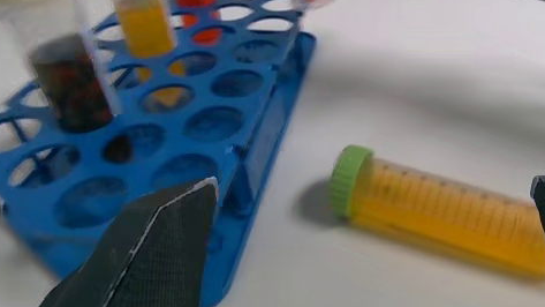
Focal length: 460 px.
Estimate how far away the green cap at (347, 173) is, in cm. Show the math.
True span ≈ 3.2 cm
Opposite edges: (334, 210), (358, 147)
Apparent span = √((358 − 334)² + (210 − 147)²) = 67 px
Distance = focal length × true span ÷ apparent span = 460 × 3.2 ÷ 67 = 22.0 cm
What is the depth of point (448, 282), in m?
0.198
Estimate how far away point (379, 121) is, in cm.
28.6
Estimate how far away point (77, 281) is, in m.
0.062
